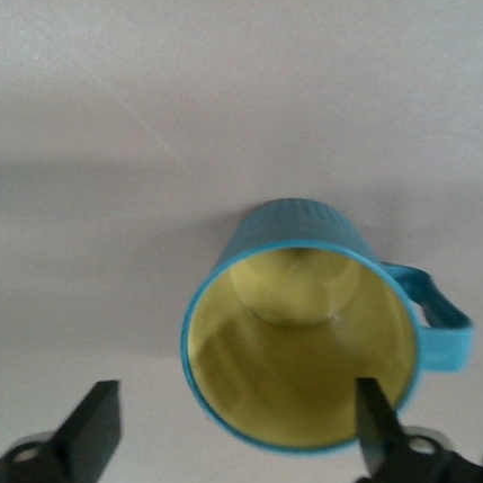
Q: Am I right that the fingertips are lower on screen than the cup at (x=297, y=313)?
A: Yes.
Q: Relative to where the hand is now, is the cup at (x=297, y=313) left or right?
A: Hmm, right.
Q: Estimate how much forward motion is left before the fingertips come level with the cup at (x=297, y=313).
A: That'd be 7.3 cm.
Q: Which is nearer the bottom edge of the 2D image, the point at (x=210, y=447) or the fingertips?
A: The point at (x=210, y=447) is nearer the bottom of the 2D image than the fingertips.
